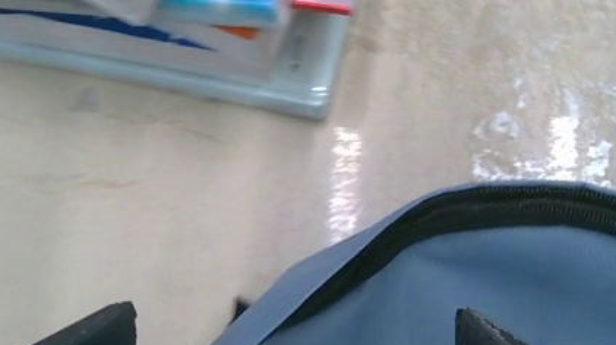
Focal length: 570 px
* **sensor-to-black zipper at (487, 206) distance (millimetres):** 209
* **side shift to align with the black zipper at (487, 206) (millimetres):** 69 right
